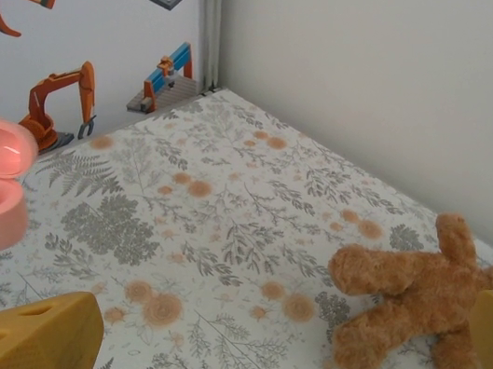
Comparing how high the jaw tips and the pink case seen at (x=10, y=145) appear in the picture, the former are lower.
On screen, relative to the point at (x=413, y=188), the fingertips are lower.
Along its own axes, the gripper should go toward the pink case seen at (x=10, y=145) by 10.6 cm to the left and 2.1 cm up.
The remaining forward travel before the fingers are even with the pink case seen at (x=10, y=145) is 6.2 cm.
